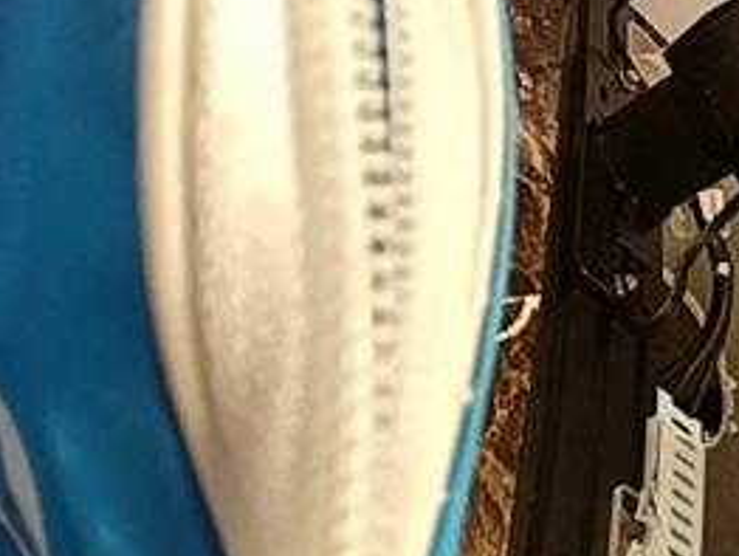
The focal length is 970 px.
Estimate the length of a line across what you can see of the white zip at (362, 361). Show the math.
True size ≈ 2.2 cm
Endpoints: (165, 361), (475, 361)
Size in the image = 475 - 165 = 310 px
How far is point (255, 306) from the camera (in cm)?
6.4
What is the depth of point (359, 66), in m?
0.064
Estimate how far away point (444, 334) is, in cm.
6.8
